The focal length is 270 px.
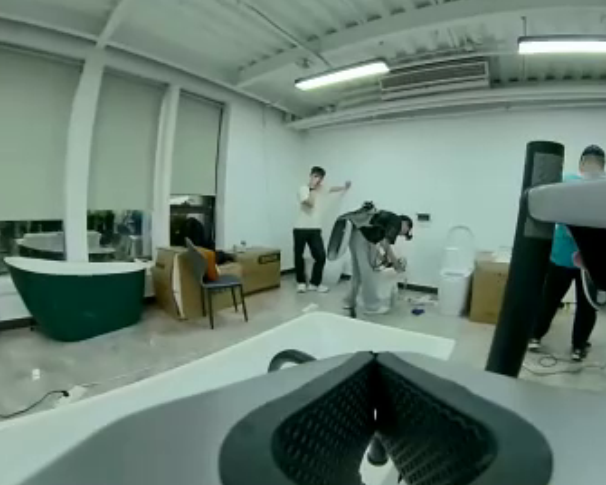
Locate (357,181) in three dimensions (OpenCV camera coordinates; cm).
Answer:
(77.6, -89.0, 386.5)

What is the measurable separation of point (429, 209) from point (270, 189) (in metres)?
2.338

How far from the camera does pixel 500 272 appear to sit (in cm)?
202.5

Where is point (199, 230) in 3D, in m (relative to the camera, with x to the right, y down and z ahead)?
(-1.339, -0.141, 3.573)

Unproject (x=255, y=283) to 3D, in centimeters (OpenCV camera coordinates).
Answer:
(-58.4, 50.2, 343.7)

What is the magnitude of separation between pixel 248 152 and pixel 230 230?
1.108 metres

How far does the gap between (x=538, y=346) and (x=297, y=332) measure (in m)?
1.940

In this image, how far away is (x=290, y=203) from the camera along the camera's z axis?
4.448 meters

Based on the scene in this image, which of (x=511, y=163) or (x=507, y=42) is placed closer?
(x=507, y=42)

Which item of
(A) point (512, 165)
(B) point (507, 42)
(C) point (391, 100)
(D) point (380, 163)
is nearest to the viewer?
(B) point (507, 42)

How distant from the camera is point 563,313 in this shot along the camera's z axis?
6.788 feet

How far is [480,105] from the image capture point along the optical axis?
8.467 ft

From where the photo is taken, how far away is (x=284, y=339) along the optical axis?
1173 millimetres

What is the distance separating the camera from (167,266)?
2622 mm

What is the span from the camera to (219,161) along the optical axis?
361.7 cm

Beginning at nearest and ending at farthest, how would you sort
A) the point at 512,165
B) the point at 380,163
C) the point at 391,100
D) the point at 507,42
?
the point at 507,42, the point at 512,165, the point at 391,100, the point at 380,163

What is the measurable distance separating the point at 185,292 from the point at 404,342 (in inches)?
86.72

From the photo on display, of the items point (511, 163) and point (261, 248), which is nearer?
point (511, 163)

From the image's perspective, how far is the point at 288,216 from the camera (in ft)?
14.625

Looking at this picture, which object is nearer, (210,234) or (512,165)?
(512,165)

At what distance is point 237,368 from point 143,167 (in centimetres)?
279.3

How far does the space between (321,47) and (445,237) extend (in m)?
2.612

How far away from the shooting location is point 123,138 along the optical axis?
268.9cm
